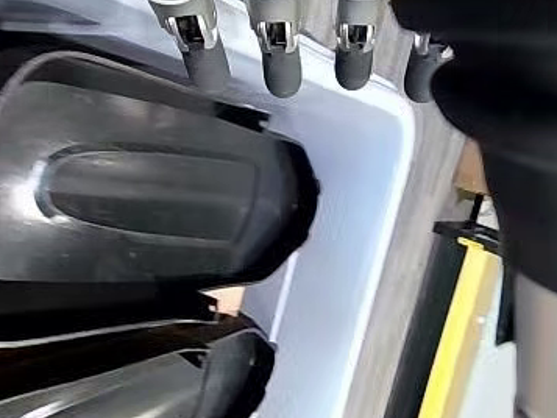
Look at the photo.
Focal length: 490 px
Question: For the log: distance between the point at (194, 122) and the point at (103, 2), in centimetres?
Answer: 11.6

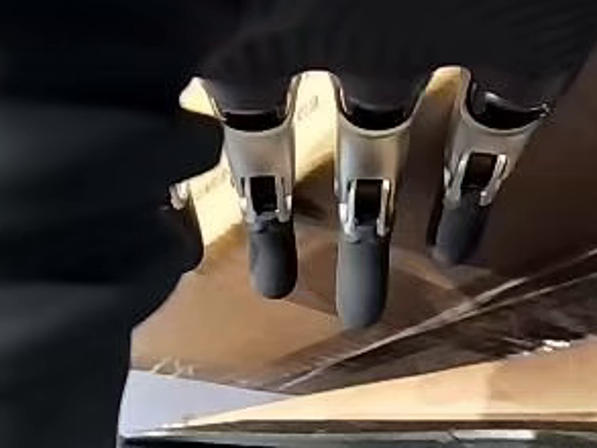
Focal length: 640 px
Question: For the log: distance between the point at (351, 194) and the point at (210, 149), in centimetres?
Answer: 7.4

